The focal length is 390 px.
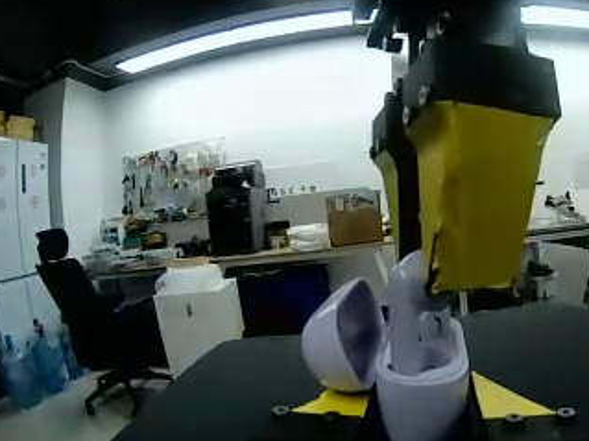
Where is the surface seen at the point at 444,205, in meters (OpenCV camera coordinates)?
(0.027, -0.003, 0.067)

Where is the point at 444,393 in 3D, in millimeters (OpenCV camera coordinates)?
(31, 40, 77)

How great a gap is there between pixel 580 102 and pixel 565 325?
3175 millimetres

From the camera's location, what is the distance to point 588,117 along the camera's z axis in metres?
2.587

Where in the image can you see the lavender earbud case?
[425, 384]

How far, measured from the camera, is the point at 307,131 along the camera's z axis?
10.464 ft

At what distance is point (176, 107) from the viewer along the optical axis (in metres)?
3.524

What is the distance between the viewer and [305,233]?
8.674 feet

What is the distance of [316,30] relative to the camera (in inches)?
126.39

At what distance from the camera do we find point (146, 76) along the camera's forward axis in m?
3.642

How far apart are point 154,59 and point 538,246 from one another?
367.9cm

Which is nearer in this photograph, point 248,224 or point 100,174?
point 248,224

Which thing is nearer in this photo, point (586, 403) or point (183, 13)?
point (586, 403)

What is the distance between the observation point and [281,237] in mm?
2905

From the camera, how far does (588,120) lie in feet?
8.488

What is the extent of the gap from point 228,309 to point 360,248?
0.913m

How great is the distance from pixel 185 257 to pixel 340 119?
168.2 cm

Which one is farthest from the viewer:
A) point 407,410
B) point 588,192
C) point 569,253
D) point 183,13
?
point 183,13
